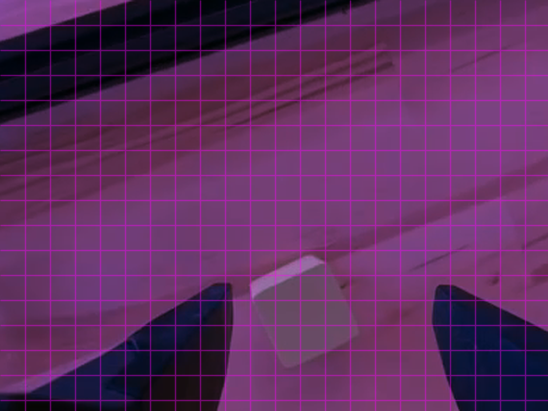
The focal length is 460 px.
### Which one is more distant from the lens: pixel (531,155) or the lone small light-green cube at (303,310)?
Between pixel (531,155) and the lone small light-green cube at (303,310), the one lying at greater depth is pixel (531,155).

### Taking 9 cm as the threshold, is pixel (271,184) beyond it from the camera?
Yes

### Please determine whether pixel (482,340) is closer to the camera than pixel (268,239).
Yes

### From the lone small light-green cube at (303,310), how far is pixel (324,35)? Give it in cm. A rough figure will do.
The estimated distance from pixel (324,35) to the lone small light-green cube at (303,310) is 11 cm.

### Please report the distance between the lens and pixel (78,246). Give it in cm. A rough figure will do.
Pixel (78,246) has a depth from the camera of 18 cm.

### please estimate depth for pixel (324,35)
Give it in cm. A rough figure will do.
The range from the camera to pixel (324,35) is 19 cm.

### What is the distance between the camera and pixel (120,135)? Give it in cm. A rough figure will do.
The camera depth at pixel (120,135) is 18 cm.

